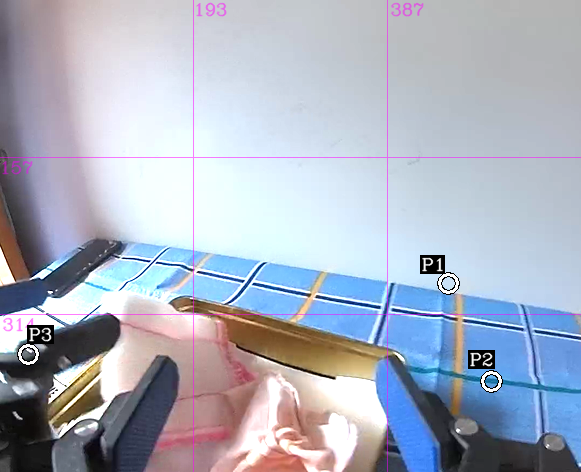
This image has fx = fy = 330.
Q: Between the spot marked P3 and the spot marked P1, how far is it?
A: 37.9 centimeters.
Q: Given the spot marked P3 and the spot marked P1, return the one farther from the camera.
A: The spot marked P1.
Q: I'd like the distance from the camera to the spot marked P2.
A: 23.5 centimeters.
